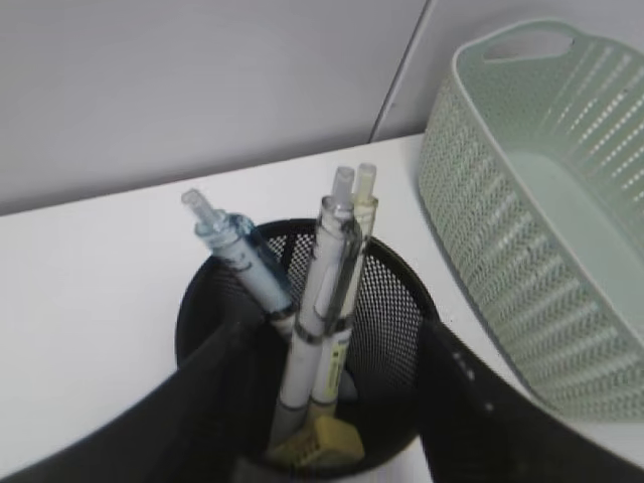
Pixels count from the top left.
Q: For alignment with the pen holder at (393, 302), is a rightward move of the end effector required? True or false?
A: True
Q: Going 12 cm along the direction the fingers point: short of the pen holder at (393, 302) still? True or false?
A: False
